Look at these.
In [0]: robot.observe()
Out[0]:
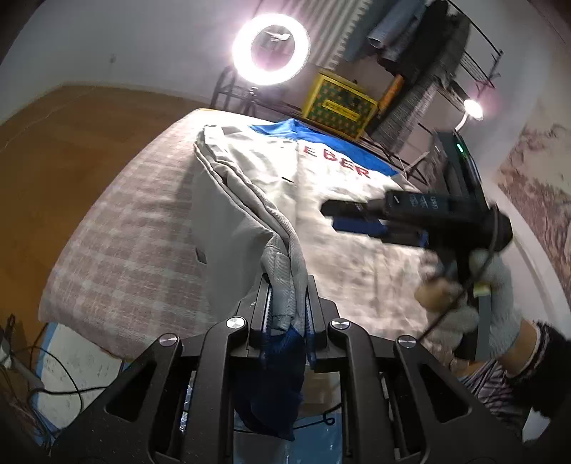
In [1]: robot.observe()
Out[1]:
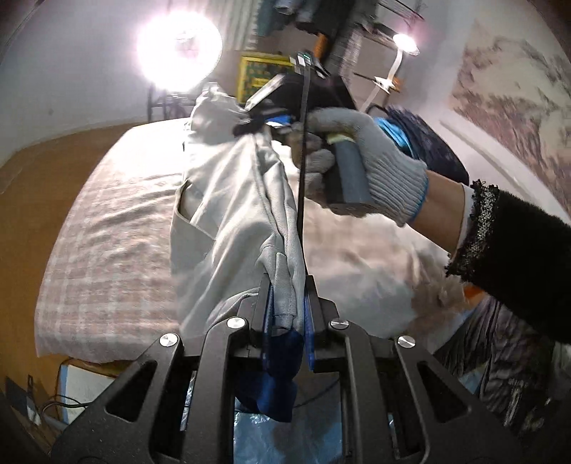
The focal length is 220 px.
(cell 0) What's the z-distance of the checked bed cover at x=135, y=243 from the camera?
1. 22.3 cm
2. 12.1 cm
1.
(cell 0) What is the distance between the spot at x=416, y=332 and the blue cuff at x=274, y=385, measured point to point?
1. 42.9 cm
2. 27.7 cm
2.
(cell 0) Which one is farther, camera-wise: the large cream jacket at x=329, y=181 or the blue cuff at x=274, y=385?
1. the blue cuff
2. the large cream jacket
2.
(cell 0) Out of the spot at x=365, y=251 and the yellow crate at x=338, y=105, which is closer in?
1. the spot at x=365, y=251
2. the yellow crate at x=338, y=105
1.
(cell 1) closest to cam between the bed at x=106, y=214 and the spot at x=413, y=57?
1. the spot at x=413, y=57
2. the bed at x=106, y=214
2.
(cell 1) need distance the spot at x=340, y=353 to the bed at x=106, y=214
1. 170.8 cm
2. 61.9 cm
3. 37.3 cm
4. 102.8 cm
3.
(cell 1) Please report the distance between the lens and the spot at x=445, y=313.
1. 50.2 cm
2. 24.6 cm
2.
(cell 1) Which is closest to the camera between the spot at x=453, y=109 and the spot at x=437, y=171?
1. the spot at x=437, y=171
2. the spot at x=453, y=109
1.
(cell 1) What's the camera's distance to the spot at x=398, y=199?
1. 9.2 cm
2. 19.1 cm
2.
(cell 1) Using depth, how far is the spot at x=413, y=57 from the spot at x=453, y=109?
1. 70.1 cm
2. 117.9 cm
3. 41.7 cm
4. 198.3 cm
1.
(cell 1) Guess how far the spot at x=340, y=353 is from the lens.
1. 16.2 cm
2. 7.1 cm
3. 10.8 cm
2.
